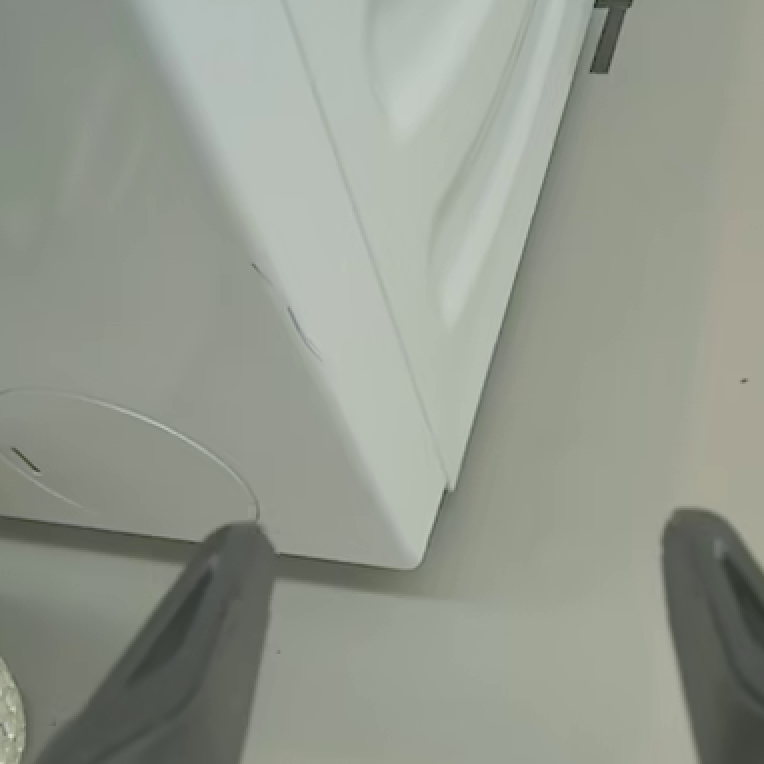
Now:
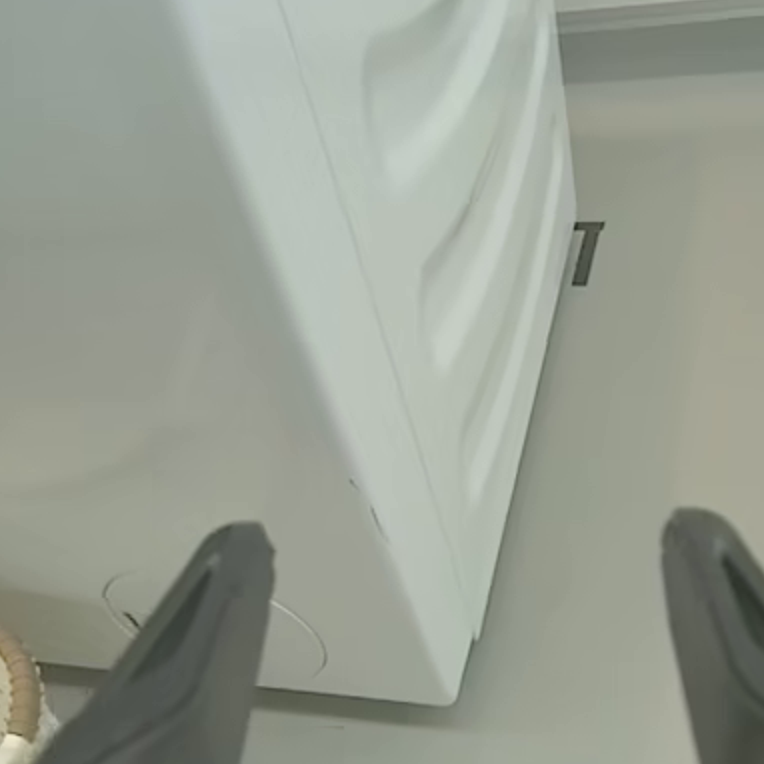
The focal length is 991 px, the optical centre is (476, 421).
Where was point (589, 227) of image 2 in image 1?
[612, 3]
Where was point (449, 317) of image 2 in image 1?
[409, 66]
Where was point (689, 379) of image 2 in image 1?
[724, 184]
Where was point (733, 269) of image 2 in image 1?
out of view
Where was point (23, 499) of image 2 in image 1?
out of view
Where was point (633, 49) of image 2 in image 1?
out of view
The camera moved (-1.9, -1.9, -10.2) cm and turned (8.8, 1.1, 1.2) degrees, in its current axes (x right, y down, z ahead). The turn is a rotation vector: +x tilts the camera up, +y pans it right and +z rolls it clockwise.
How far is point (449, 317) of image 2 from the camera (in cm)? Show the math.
In image 1: (409, 66)
Lens distortion: small
Corrected for the turn = (409, 66) rotated by (-8.8, -1.1, -1.2) degrees = (387, 231)
Disparity in y = 231 - 317 = -86 px
Pixels from centre = 231 - 421 = -190 px
Depth = (focal length · move down - pixels from centre · move ahead) / disparity = (991 · (-1.9) - (-190) · (-10.2)) / (-86) = (-1882.9 - 1938) / (-86) = -3820.9 / (-86) = 44.4 cm
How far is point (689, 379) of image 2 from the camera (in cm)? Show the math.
In image 1: (724, 184)
Lens distortion: small
Corrected for the turn = (724, 184) rotated by (-8.8, -1.1, -1.2) degrees = (695, 336)
Disparity in y = 336 - 379 = -43 px
Pixels from centre = 336 - 421 = -85 px
Depth = (focal length · move down - pixels from centre · move ahead) / disparity = (991 · (-1.9) - (-85) · (-10.2)) / (-43) = (-1882.9 - 867) / (-43) = -2749.9 / (-43) = 64.0 cm
